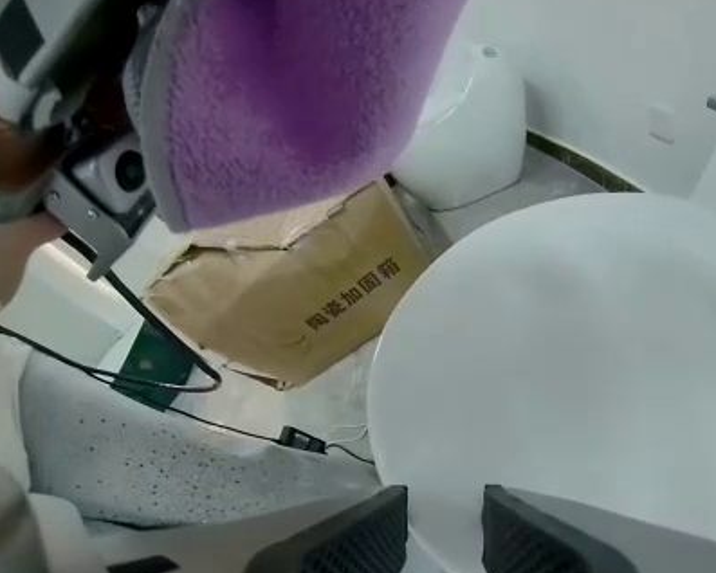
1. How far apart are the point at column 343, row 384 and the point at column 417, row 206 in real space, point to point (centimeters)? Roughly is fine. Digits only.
97
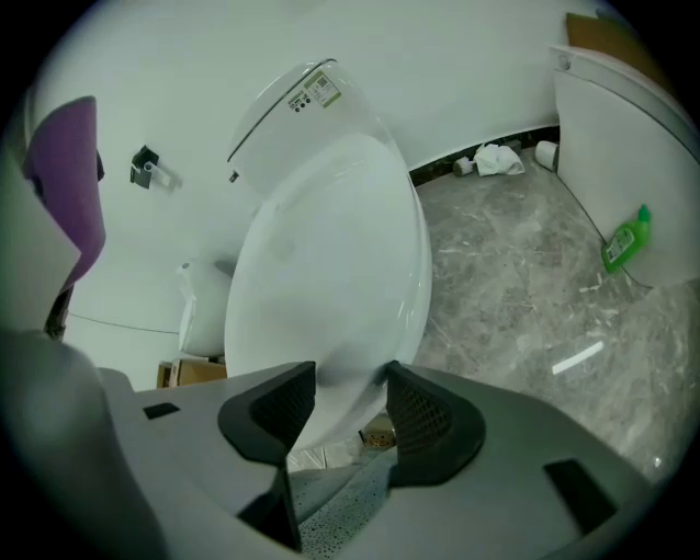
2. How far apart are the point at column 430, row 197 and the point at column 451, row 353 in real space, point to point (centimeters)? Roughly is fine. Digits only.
63
